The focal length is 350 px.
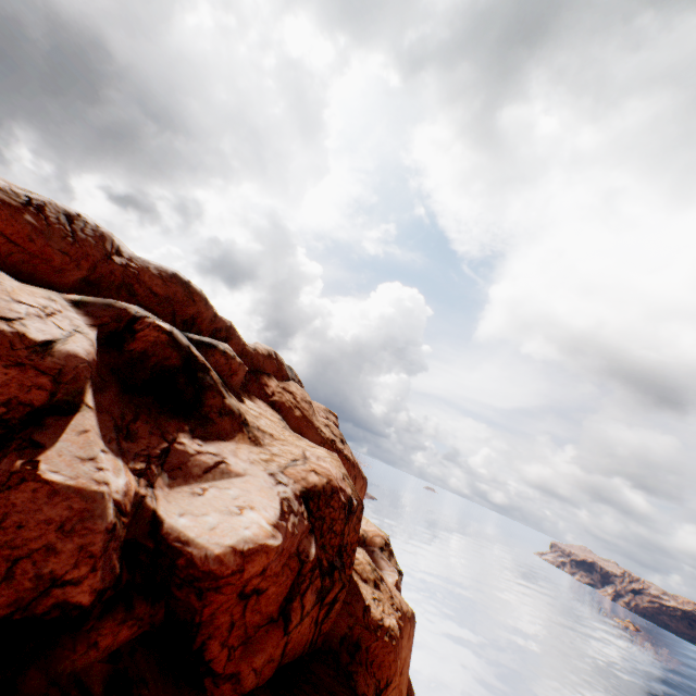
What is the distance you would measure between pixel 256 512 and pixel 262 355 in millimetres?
20558

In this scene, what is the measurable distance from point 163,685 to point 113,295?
2007 cm

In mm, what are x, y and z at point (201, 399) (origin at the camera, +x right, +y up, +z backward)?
(-8393, -2964, -19969)

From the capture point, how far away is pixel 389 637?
2291 cm

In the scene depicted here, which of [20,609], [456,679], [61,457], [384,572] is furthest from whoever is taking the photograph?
[456,679]

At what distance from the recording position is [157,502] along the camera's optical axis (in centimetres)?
1359

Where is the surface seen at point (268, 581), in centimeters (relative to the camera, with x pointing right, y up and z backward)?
(-328, -957, -1428)

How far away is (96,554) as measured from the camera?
10688 millimetres

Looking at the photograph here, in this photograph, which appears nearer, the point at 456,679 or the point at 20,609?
the point at 20,609

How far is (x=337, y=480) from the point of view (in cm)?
2248

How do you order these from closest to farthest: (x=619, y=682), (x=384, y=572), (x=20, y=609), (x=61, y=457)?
(x=20, y=609) < (x=61, y=457) < (x=384, y=572) < (x=619, y=682)

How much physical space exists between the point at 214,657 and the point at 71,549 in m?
6.62

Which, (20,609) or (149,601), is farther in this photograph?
(149,601)

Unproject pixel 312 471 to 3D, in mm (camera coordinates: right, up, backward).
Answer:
(-2131, -7443, -20984)

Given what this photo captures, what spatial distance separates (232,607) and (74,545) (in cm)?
613

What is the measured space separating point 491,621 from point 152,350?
94.8 meters

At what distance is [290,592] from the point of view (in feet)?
51.6

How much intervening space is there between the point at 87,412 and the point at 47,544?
194 inches

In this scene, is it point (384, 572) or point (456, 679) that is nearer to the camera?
point (384, 572)

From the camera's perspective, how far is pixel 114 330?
1830 centimetres

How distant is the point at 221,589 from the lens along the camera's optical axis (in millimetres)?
12375

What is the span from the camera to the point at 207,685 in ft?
41.0

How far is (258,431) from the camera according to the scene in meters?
22.4
